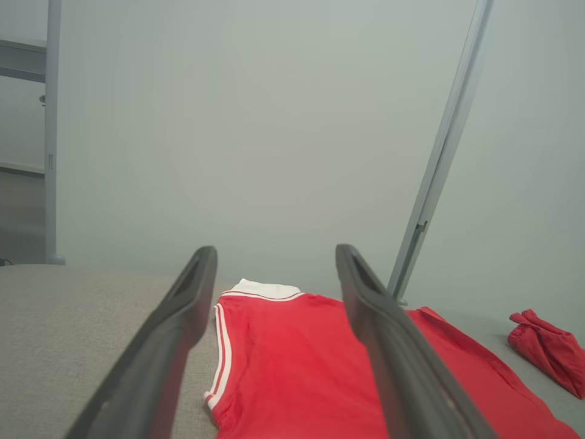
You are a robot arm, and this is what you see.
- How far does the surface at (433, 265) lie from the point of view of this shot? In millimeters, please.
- around 929 mm
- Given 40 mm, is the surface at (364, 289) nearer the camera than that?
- no
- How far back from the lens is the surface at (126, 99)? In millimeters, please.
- around 683 mm
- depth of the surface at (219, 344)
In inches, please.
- around 14.0 in
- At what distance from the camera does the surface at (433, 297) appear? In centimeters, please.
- around 95.9 cm
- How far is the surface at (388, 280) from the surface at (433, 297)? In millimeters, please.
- around 173 mm
